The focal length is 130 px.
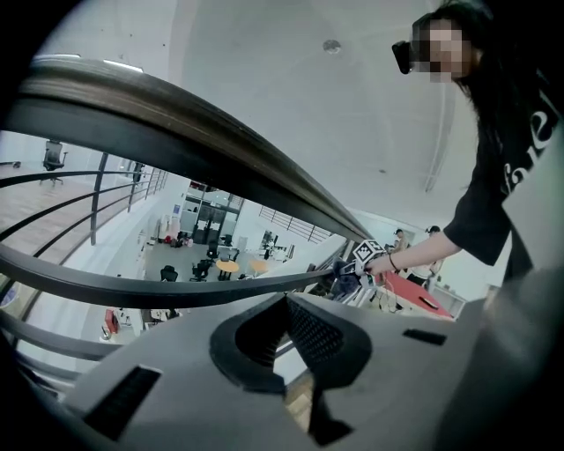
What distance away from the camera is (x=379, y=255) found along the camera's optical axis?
0.414 meters

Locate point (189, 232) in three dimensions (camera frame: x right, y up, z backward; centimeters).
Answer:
(-582.9, -42.0, -709.0)

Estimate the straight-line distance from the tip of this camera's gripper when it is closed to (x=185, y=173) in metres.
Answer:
0.164

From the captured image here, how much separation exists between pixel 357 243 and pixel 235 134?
0.793 metres

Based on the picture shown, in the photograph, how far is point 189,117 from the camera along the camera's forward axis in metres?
0.093

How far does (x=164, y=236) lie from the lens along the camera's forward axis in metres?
5.897

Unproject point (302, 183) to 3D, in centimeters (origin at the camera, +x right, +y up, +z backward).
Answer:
(3.2, 7.6, -23.0)

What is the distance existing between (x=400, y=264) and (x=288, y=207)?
0.434 m

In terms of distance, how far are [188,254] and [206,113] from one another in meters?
8.085

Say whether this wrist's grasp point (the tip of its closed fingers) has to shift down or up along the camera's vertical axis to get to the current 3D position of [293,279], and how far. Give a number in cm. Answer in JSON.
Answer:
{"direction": "down", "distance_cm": 10.0}

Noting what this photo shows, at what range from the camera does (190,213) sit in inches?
273.05

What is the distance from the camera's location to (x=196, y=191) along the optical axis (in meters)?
6.858

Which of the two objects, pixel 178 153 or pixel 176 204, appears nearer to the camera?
pixel 178 153

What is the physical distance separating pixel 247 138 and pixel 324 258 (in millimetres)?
4476

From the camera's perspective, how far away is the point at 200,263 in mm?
4234

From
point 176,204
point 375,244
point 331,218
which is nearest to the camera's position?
point 331,218

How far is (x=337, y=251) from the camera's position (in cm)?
481.5

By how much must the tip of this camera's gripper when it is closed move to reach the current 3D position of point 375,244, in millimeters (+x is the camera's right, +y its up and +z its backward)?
(332, -15, -331)

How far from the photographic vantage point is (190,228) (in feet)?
23.370

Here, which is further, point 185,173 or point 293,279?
point 293,279

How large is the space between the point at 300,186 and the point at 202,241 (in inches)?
366.00

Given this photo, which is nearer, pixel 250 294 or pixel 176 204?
pixel 250 294

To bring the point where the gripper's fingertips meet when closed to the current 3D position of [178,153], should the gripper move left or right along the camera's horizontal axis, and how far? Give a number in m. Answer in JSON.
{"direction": "left", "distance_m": 0.118}

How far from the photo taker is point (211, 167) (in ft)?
0.444

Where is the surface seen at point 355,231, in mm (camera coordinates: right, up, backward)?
(304, -22, -535)

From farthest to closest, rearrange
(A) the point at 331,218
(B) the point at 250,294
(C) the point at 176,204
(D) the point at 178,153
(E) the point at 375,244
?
1. (C) the point at 176,204
2. (E) the point at 375,244
3. (A) the point at 331,218
4. (B) the point at 250,294
5. (D) the point at 178,153

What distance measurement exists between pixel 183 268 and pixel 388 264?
689.6cm
